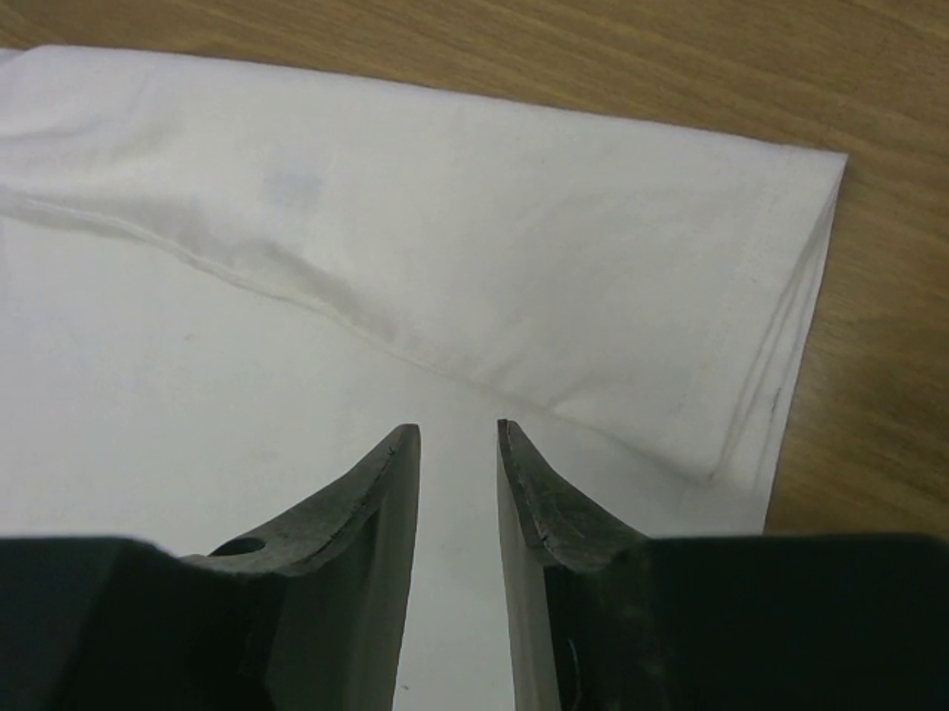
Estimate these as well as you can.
Query: Tell me whether the jaws would still fall short of the cloth at (383, 255) once pushed 5.7 cm along their axis. Reply YES or NO.
Result: YES
Query: How far should the hand move laterally to line up with the cloth at (383, 255), in centimeters? A rough figure will do.
Result: 3 cm to the left
